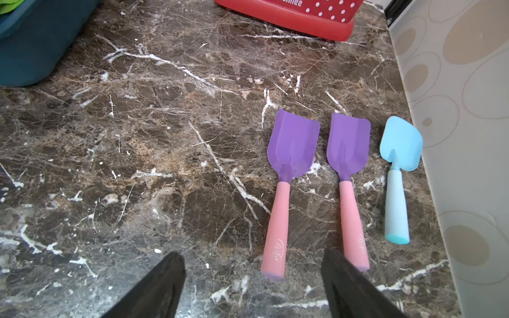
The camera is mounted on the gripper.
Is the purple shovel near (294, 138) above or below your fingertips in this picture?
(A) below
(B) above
B
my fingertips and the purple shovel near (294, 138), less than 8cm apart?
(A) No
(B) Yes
A
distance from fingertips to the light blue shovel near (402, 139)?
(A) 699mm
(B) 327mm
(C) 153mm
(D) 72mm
B
